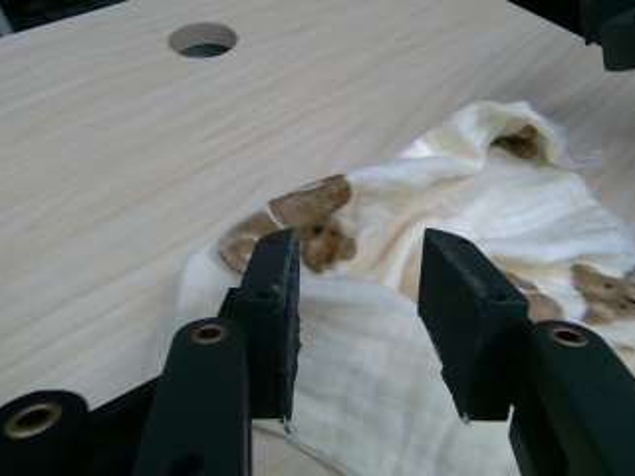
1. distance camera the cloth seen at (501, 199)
9.4 in
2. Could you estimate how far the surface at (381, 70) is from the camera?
12.0 in
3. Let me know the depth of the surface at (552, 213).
9.2 in
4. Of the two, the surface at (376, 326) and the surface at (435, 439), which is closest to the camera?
the surface at (435, 439)
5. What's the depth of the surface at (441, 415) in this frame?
6.7 in
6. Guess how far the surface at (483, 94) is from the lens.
11.6 in
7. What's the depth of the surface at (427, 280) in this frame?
4.1 in
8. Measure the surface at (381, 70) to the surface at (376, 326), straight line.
7.8 in
